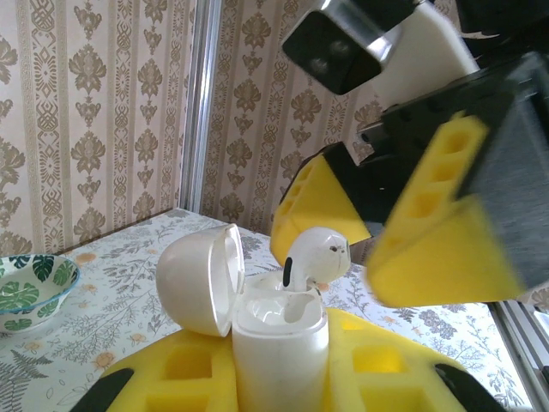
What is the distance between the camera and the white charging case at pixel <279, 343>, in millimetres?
60mm
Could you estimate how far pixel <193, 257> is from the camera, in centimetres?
6.9cm
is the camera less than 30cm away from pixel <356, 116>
no
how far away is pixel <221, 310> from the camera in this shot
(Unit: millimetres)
69mm
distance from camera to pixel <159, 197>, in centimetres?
77.9cm
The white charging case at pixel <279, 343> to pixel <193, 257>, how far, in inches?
1.0in
